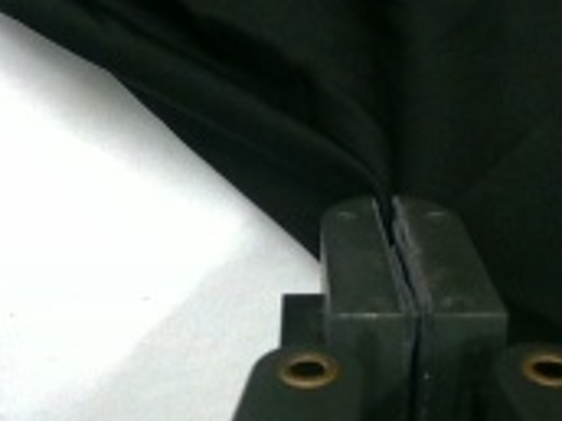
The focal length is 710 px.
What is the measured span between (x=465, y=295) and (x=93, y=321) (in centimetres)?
6.3

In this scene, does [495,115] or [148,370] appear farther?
[495,115]

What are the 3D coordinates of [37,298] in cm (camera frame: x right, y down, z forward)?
(-3.9, 1.4, 11.8)

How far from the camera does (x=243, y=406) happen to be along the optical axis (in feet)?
0.220

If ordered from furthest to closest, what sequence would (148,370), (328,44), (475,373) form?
(328,44) > (148,370) > (475,373)

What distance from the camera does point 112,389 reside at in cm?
11.3

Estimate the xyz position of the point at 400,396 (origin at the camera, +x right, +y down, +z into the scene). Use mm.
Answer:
(14, 22, 83)

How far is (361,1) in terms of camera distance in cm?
14.7

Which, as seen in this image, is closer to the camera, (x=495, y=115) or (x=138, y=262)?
(x=138, y=262)

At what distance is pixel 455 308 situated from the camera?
80 mm

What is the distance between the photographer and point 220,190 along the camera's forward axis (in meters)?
0.125

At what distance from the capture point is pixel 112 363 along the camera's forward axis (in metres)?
0.115

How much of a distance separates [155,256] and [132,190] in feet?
0.041

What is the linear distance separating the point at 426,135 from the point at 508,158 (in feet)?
0.062

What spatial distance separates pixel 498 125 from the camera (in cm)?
14.5

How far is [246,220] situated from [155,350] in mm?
26

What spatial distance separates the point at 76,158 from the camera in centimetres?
12.6

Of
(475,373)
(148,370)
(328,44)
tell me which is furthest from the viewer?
(328,44)

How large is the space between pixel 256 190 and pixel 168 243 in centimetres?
1.9

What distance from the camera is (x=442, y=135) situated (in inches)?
5.48

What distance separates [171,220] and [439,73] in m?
0.064

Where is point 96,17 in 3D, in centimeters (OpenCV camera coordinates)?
(-3.1, -3.2, 12.1)
